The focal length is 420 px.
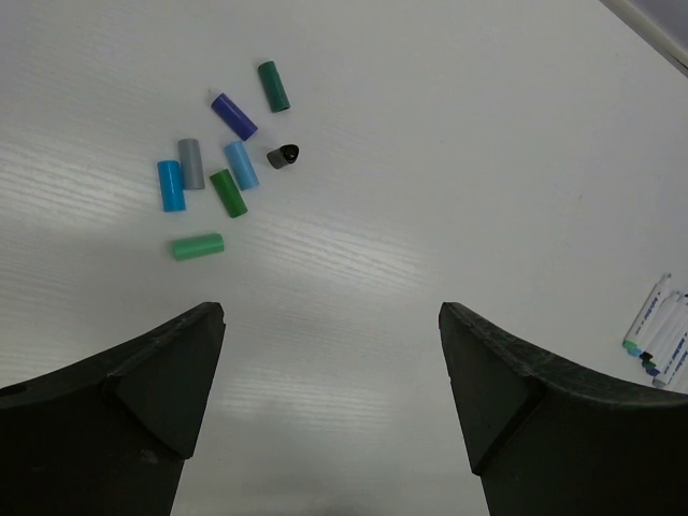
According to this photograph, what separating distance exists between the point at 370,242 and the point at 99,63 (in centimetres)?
20.4

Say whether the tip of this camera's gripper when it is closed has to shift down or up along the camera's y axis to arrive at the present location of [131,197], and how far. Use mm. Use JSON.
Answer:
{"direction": "up", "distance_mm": 56}

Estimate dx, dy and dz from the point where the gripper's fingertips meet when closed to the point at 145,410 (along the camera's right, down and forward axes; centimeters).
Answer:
(-4.0, 1.7, -5.5)

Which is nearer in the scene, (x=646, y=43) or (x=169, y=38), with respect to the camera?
(x=169, y=38)

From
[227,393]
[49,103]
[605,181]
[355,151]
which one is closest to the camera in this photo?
[49,103]

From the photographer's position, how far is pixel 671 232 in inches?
19.72

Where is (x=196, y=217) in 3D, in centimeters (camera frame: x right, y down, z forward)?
(-9.5, -2.9, 26.4)

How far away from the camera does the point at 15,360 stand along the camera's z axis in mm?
229

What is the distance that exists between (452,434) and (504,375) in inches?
12.42

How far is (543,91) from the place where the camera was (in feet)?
1.28

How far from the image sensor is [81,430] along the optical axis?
7.2 cm

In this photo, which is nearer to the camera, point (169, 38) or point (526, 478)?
point (526, 478)

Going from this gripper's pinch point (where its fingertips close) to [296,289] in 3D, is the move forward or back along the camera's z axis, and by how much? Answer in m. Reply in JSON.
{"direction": "forward", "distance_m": 0.148}

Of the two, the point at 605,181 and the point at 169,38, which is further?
the point at 605,181

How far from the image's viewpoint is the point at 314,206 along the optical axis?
0.30m

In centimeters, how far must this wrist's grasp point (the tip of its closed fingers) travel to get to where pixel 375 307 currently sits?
18.1

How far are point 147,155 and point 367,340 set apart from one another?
19.8 cm

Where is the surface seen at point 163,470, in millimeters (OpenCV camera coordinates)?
(-46, 51, 104)

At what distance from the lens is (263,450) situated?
29.7cm

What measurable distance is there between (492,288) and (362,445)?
17.7 cm

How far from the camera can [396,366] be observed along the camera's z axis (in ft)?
1.12

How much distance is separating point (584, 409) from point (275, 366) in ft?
0.83

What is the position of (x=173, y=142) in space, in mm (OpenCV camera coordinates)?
(-106, -74, 255)

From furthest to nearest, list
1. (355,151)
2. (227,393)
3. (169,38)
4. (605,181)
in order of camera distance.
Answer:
(605,181) > (355,151) > (227,393) > (169,38)

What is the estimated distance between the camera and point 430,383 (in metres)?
0.36

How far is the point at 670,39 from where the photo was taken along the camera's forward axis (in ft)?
1.60

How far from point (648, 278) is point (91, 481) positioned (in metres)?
0.57
